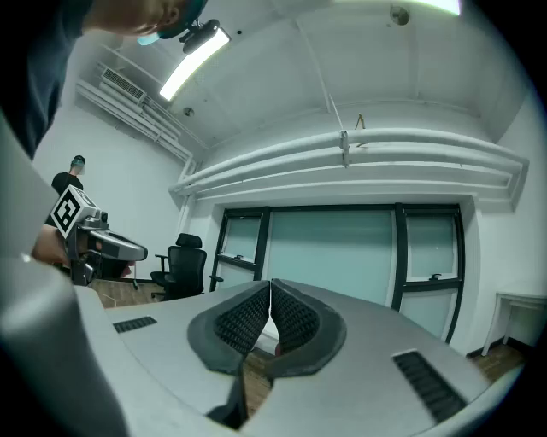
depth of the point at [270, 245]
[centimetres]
Approximately 179.9cm.
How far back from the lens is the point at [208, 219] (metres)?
Approximately 2.071m.
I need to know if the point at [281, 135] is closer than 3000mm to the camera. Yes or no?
Yes.
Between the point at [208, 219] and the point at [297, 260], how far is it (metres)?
Approximately 1.585m.
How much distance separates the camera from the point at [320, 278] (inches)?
Approximately 54.0in.
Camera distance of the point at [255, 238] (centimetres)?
Approximately 193.5cm.
